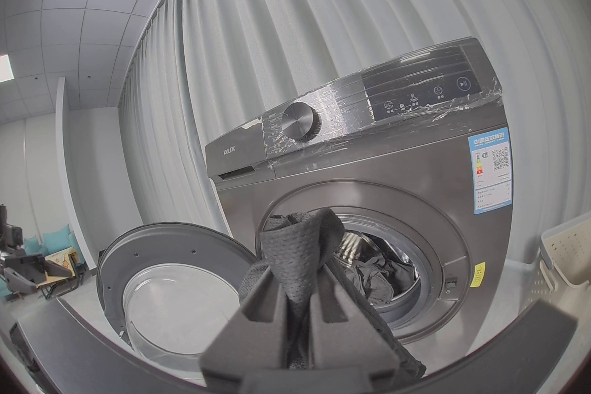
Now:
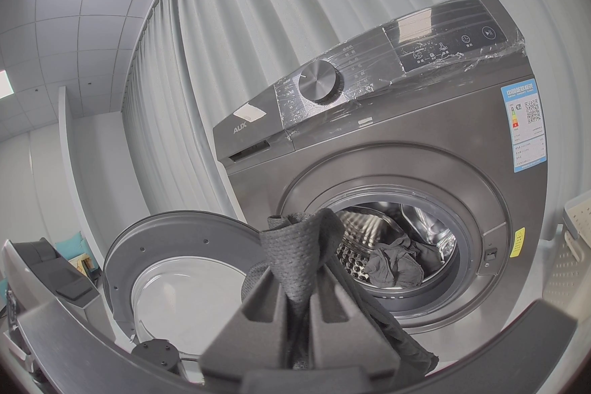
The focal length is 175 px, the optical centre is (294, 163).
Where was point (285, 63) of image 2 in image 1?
[280, 81]
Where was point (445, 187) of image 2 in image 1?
[407, 222]
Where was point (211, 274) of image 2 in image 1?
[196, 281]
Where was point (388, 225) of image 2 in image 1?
[366, 243]
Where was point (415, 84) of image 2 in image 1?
[383, 132]
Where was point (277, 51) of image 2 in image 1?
[273, 68]
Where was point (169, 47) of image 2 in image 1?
[170, 51]
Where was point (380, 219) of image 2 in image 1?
[360, 238]
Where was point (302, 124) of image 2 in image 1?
[283, 157]
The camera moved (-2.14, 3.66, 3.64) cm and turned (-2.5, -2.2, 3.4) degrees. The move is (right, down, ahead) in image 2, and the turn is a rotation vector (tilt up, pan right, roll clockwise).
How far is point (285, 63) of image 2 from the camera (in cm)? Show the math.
In image 1: (280, 81)
Lens distortion: too large to triangulate
Depth ≈ 74.6 cm
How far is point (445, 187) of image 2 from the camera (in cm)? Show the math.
In image 1: (407, 222)
Lens distortion: too large to triangulate
Depth ≈ 19.6 cm
